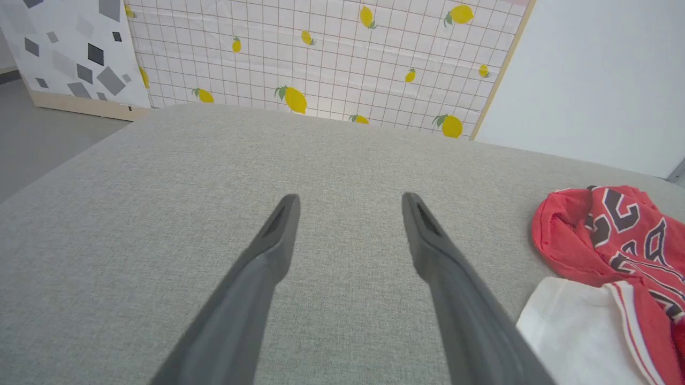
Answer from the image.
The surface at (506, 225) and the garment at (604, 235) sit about 91 mm from each other.
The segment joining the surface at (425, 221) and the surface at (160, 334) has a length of 178 mm.
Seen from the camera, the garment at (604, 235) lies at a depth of 247 mm.
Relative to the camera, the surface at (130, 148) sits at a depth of 314 mm.
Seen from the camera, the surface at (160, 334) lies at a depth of 159 mm.
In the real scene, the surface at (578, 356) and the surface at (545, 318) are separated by 30 mm, point to point.
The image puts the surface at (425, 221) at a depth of 92 mm.
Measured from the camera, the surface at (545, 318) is 196 mm away.
